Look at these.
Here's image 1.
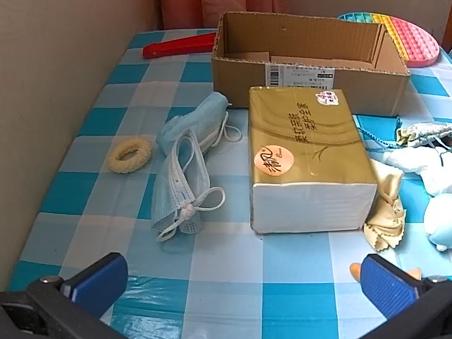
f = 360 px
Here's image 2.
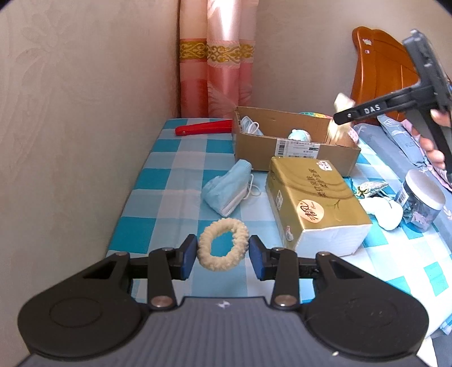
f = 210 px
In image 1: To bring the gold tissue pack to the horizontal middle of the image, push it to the left.
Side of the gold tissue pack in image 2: right.
